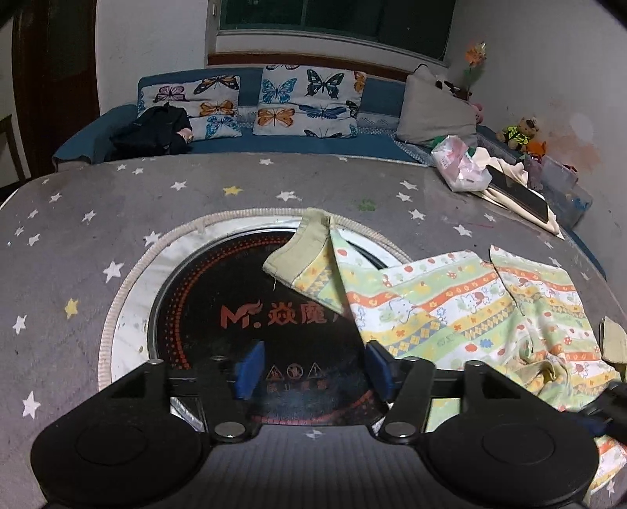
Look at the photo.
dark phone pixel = (521, 196)
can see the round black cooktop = yes
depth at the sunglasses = no sunglasses in this image
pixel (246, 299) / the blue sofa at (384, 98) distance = 1828 millimeters
